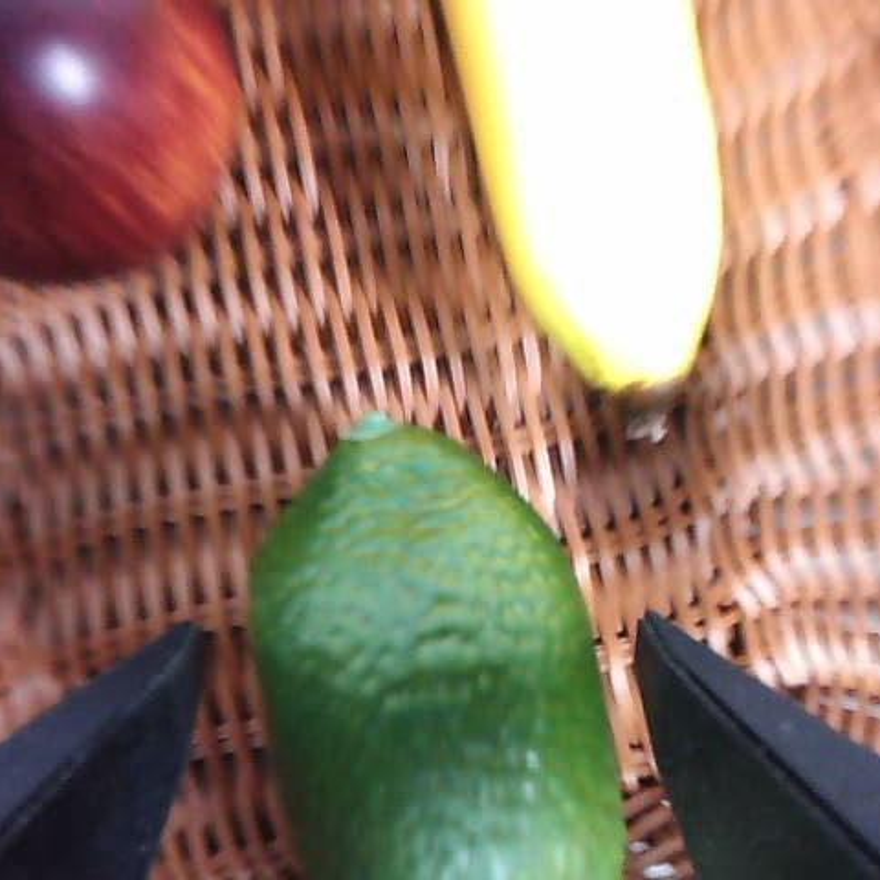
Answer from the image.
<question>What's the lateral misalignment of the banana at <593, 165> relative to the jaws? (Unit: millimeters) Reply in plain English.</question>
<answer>To line the gripper up with the banana at <593, 165>, it needs to move 26 millimeters to the right.</answer>
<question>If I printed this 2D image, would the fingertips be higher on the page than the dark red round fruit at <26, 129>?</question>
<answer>No.</answer>
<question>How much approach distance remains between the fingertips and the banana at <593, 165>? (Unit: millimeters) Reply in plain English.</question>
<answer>In the gripper's forward direction, the gap from the tips to the banana at <593, 165> measures 34 millimeters.</answer>
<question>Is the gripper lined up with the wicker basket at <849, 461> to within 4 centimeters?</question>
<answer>No.</answer>
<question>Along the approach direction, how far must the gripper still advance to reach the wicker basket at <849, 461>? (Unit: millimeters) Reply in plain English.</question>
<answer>The axial distance from the jaws to the wicker basket at <849, 461> is 22 millimeters.</answer>
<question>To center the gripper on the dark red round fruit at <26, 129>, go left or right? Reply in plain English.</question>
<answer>With the gripper as reference, the dark red round fruit at <26, 129> sits to the left.</answer>
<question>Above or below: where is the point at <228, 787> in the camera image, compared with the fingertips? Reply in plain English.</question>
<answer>The point at <228, 787> appears below the fingertips in the camera image.</answer>
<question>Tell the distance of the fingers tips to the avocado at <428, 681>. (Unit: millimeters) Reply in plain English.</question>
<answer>Measured at the fingertips, my distance to the avocado at <428, 681> is 20 millimeters.</answer>
